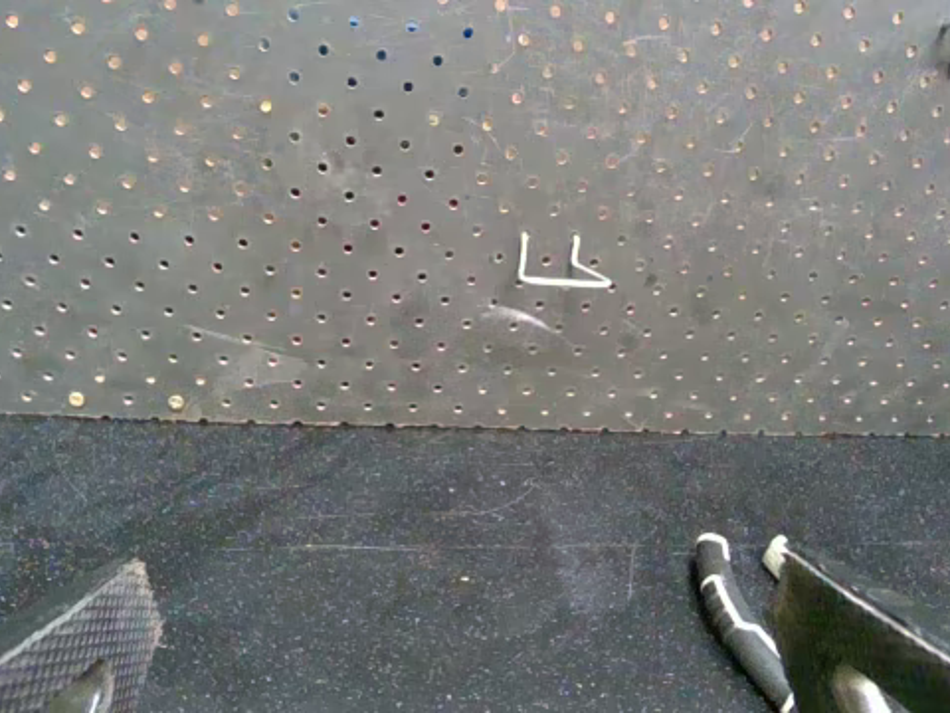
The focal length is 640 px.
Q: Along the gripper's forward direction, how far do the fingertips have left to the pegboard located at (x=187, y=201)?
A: 23.1 centimeters
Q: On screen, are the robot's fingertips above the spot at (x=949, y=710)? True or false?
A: true
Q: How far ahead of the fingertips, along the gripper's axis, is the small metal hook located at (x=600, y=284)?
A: 23.3 centimeters
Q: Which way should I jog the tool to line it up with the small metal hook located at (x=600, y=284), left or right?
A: right
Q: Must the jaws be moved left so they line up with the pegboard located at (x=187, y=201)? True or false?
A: true
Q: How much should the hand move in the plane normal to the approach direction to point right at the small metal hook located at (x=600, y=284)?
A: right: 6.0 centimeters and down: 3.5 centimeters
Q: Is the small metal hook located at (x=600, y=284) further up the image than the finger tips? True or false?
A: true
